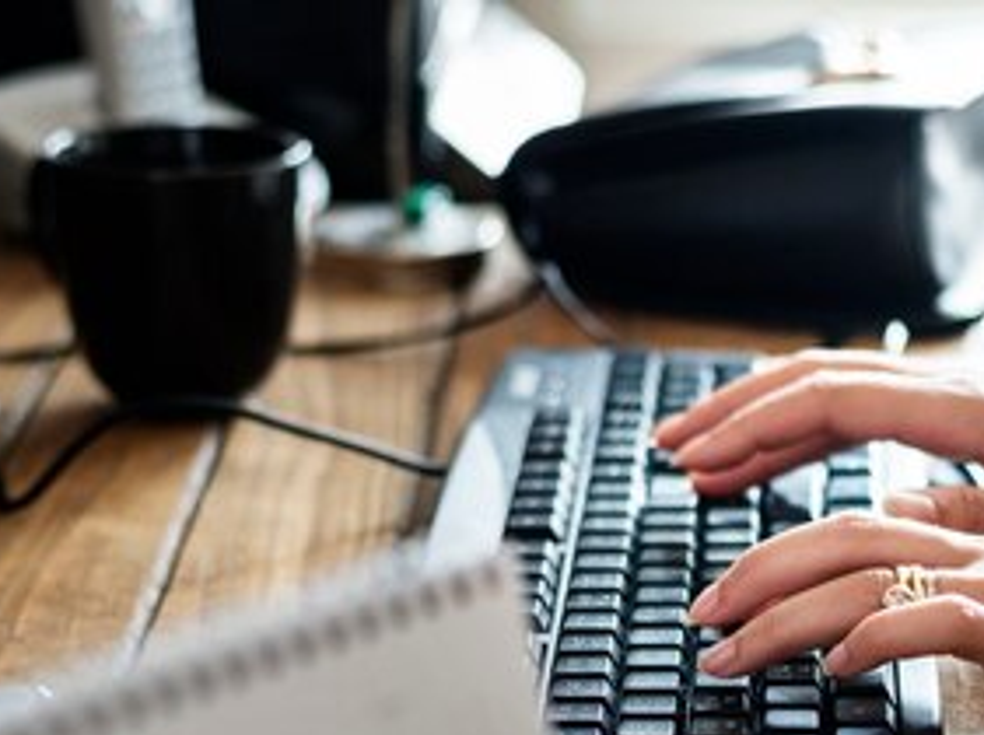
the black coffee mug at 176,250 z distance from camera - 1.34 m
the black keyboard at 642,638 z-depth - 1.15 m
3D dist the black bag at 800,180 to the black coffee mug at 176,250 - 0.26 m
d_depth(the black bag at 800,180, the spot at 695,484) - 0.21 m
